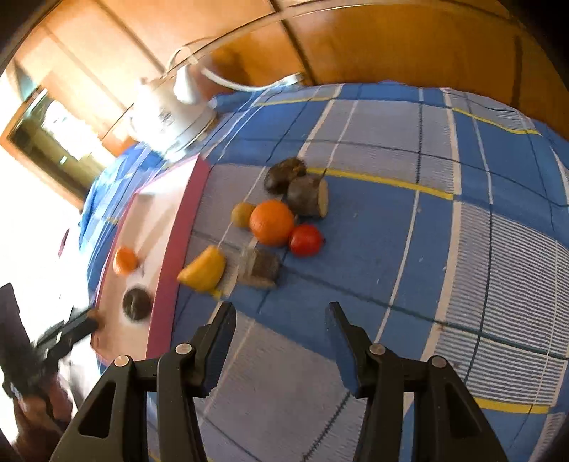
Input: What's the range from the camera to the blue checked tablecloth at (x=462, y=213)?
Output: Approx. 5.4 inches
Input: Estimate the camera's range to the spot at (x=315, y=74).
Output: Approx. 12.5 inches
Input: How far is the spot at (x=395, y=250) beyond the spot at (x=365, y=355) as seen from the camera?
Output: Approx. 3.3 inches
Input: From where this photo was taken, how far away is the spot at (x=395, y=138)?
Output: Approx. 7.8 inches
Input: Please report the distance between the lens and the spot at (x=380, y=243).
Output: Approx. 6.4 inches
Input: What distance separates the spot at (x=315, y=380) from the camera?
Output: Approx. 5.4 inches
